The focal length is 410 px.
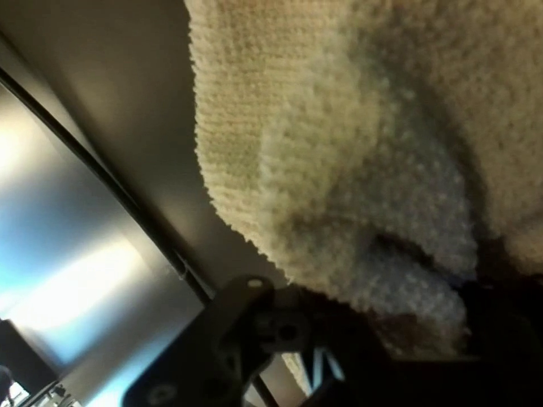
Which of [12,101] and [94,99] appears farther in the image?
[12,101]

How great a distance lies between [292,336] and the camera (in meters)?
0.121

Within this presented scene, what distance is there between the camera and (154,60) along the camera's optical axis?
0.692ft

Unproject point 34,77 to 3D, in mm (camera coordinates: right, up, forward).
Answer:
(-169, 90, 309)

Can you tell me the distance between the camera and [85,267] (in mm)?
542

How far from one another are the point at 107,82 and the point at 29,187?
0.296 meters

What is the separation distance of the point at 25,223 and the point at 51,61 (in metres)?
0.396

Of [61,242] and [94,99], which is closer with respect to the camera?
[94,99]

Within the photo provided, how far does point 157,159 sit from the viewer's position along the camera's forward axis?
0.270 meters

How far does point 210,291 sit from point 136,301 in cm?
19.2

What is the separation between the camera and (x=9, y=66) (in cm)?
32.5

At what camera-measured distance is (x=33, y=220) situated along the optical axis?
1.856 feet

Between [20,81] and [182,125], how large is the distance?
182 mm

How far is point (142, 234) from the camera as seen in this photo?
35.5 centimetres

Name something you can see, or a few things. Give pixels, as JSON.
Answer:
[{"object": "beige terry cloth", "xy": [296, 147]}]

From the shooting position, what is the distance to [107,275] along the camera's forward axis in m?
0.502

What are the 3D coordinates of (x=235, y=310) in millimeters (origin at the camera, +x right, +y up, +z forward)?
(-10, -29, 114)

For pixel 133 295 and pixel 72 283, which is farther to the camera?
pixel 72 283
